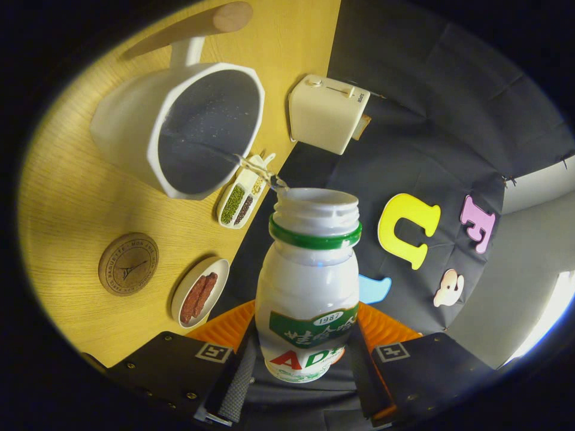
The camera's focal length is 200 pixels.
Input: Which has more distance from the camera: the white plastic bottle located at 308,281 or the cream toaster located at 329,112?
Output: the cream toaster
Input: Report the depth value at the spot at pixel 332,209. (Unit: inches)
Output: 3.0 in
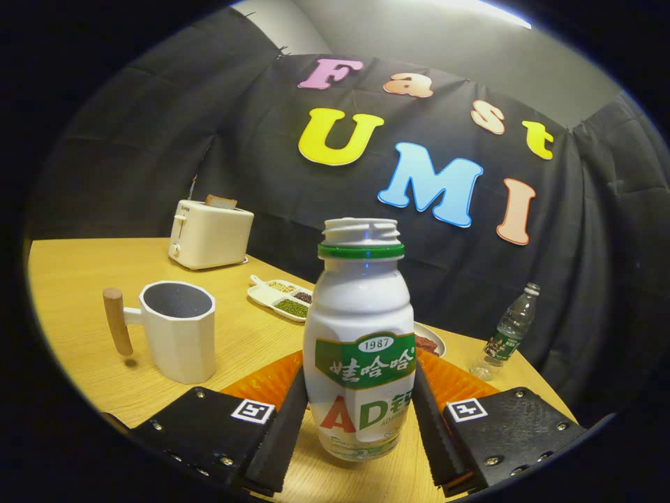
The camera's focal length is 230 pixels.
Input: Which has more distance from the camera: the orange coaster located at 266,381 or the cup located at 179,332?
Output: the cup
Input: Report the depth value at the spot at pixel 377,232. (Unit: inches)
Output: 3.4 in
